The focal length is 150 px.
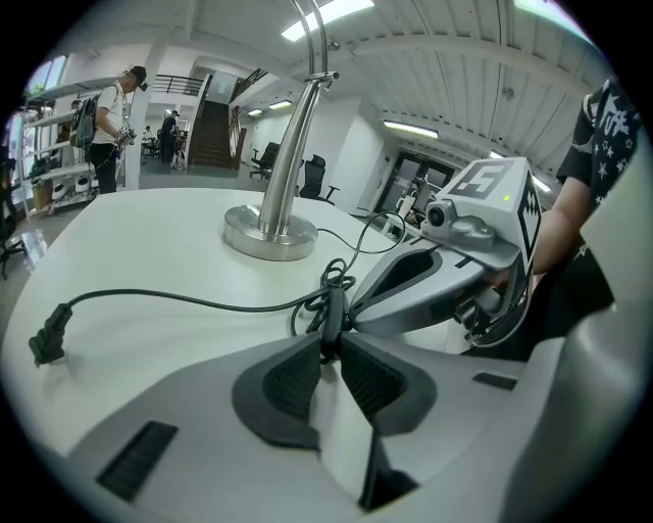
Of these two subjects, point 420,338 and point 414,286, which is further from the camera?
point 420,338

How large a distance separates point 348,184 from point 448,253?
394.0 centimetres

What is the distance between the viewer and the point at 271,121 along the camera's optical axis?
327.2 cm

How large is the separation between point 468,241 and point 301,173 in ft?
11.230

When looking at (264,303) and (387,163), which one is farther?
(387,163)

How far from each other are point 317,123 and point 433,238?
4286 mm

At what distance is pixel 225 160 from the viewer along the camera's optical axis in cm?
332.1

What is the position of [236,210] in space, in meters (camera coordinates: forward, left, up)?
(0.222, 0.148, 0.079)

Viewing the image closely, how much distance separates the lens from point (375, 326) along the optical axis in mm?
103

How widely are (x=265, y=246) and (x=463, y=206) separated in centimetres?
21.7

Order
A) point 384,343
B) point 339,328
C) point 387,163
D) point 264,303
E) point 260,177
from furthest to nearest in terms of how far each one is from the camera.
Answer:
point 387,163, point 260,177, point 264,303, point 339,328, point 384,343

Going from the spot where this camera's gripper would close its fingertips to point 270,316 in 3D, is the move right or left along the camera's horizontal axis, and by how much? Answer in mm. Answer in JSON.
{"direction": "left", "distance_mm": 61}

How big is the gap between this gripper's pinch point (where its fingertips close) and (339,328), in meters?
0.005

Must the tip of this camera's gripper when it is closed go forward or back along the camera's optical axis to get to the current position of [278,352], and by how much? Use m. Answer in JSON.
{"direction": "back", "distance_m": 0.036}

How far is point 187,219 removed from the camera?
20.1cm

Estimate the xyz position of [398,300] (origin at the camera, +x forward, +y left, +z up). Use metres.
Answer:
(0.100, -0.049, -0.028)

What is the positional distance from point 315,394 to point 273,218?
20.5 cm

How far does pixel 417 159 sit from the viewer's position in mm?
3801

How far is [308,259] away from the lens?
236 mm

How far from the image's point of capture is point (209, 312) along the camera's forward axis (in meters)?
0.111

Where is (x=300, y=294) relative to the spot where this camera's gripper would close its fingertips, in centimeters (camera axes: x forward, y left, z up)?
(6.1, 3.9, 1.4)

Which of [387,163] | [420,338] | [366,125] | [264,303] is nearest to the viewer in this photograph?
[264,303]

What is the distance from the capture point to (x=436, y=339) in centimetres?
18.1

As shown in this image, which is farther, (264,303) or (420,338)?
(420,338)

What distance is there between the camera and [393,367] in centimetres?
6.2

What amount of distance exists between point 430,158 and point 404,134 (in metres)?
1.157

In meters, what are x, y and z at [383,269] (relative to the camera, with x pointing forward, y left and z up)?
(0.142, -0.053, -0.009)
